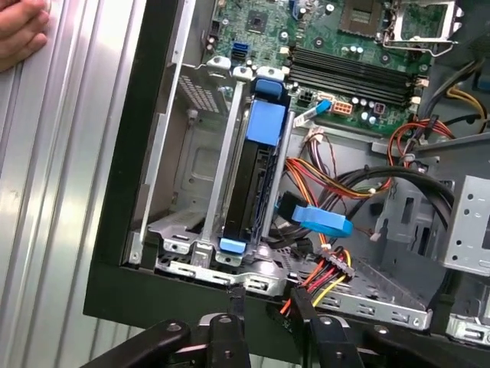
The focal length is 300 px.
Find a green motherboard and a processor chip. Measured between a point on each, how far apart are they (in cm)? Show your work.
Green motherboard: pixel (268, 26), depth ≈ 32.9 cm
Processor chip: pixel (361, 14), depth ≈ 32.7 cm
Offset across the image ≈ 10.3 cm
Depth offset = 32.9 - 32.7 = 0.2 cm
Total distance = √(offset across the image² + depth offset²) = √(10.3² + 0.2²) = 10.3 cm
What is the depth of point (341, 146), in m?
0.34
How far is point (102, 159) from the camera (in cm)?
35.5
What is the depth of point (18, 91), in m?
0.35
